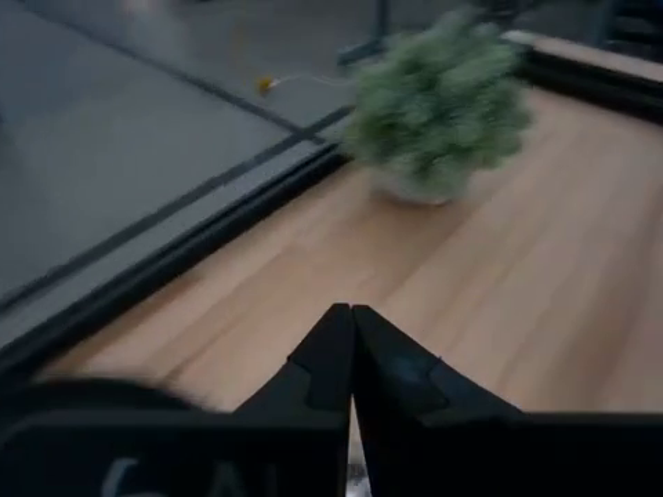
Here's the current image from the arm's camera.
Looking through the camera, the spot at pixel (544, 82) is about 58 cm away.
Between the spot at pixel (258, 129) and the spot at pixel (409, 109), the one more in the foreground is the spot at pixel (409, 109).
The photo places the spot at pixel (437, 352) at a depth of 30 cm.
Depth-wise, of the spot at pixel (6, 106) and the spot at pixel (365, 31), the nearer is the spot at pixel (6, 106).
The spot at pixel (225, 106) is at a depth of 218 cm.
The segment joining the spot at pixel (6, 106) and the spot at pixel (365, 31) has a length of 212 cm.
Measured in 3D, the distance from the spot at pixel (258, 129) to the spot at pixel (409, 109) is 184 cm.
